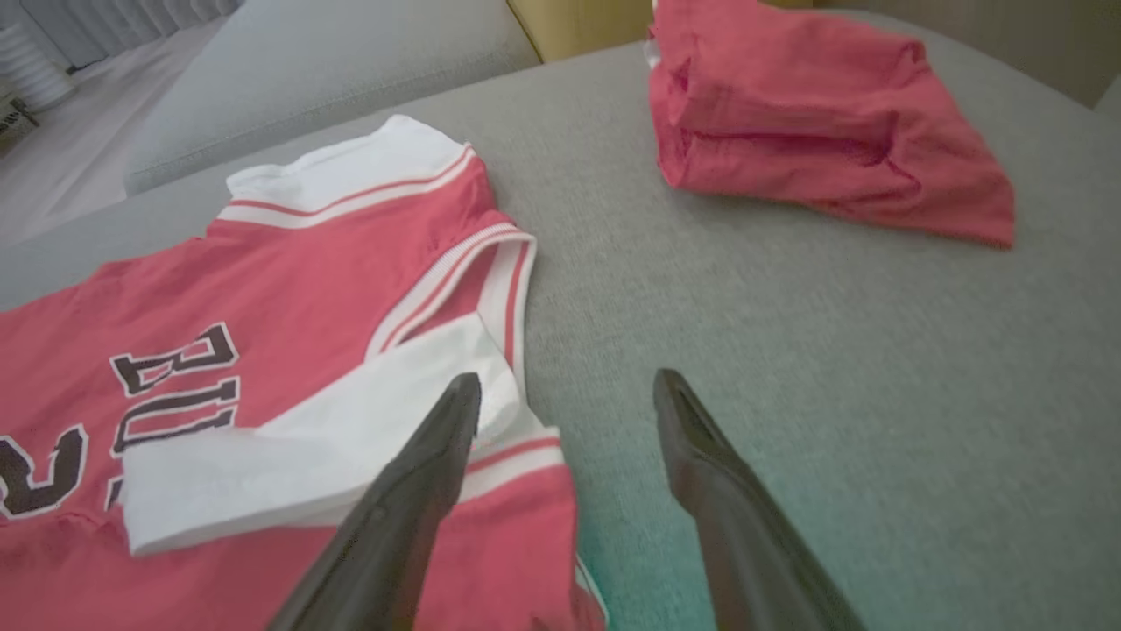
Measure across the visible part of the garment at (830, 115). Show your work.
Real size ≈ 14.5 cm
Edges: (650, 83), (983, 143)
Size in pixels = sqrt((983 - 650)^2 + (143 - 83)^2) = 338 px
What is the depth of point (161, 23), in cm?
269.5
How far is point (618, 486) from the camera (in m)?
0.14
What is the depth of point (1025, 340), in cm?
15.1
